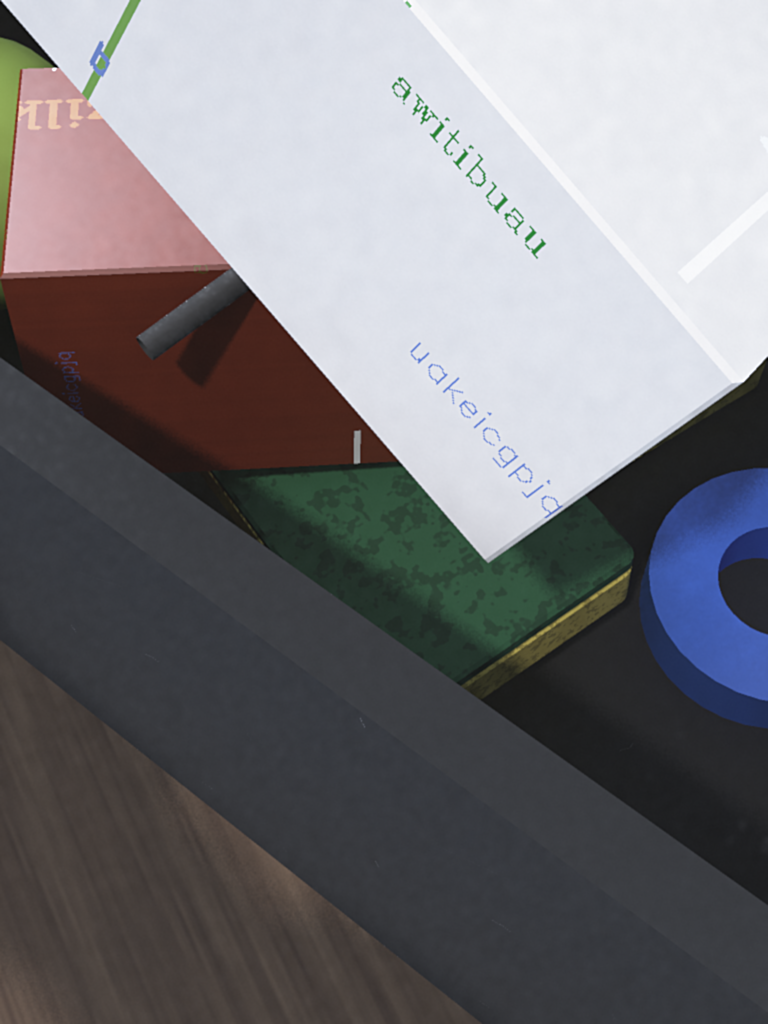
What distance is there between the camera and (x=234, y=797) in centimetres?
34.1

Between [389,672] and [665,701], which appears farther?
[665,701]

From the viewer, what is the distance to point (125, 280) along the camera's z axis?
0.295 meters

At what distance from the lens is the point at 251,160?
0.684 feet

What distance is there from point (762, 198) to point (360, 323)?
5.9 centimetres

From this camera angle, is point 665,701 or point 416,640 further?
point 665,701

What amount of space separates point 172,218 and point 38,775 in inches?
6.33

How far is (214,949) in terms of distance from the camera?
14.22 inches

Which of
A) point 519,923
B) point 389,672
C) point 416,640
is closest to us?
point 389,672

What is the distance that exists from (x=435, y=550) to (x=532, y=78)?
0.586 ft

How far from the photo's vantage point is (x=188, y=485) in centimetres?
41.9

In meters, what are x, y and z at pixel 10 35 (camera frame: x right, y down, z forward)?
(-0.119, -0.152, 0.462)

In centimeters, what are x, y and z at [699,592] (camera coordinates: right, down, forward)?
(8.3, 2.1, 37.9)

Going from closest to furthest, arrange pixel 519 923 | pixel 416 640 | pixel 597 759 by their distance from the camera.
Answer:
pixel 519 923 → pixel 416 640 → pixel 597 759

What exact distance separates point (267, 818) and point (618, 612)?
120mm

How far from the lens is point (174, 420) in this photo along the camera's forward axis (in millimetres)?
332

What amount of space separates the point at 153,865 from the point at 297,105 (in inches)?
9.11

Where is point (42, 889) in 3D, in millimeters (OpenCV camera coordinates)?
(-87, 96, 369)

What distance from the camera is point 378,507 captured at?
0.357m

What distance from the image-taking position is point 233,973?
1.176 ft

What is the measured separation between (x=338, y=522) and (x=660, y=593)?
0.291 feet

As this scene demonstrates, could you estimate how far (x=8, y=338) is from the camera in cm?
44.5
